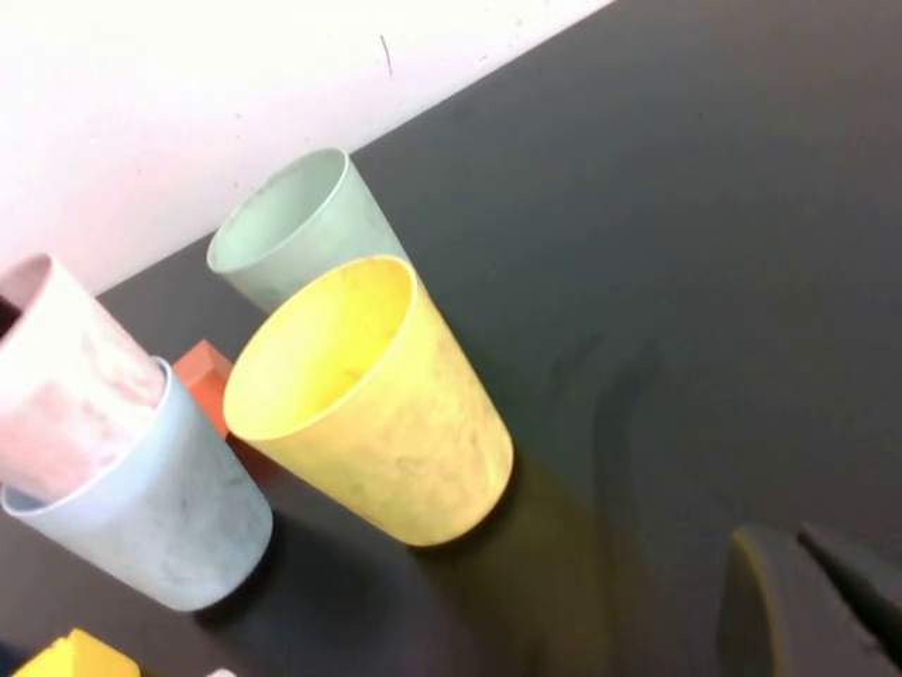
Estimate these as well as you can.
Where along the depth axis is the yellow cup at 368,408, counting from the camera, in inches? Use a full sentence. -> The depth of the yellow cup at 368,408 is 9.9 inches.
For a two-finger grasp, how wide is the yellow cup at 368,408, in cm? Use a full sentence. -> In reality, the yellow cup at 368,408 is 6.9 centimetres wide.
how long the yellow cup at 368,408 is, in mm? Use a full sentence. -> The actual length of the yellow cup at 368,408 is close to 104 millimetres.
